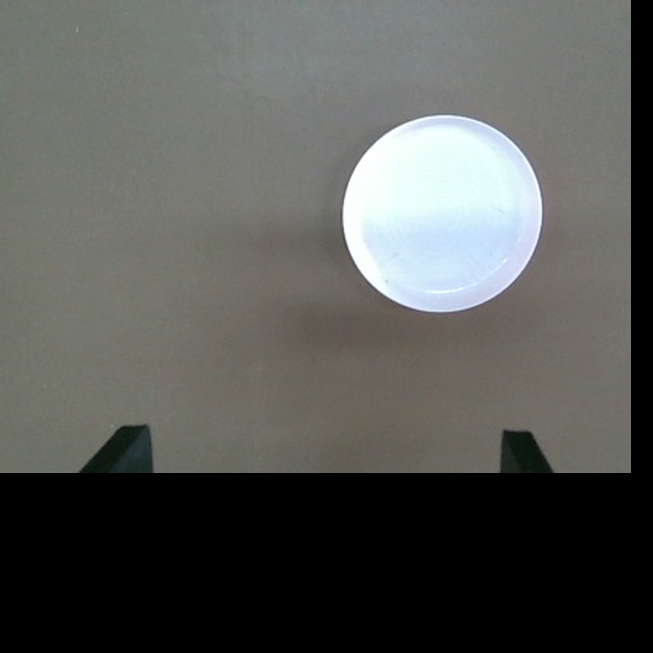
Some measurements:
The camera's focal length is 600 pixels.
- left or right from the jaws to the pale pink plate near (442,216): right
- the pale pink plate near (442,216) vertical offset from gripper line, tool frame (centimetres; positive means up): +2.5
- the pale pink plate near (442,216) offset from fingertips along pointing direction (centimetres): 40.5
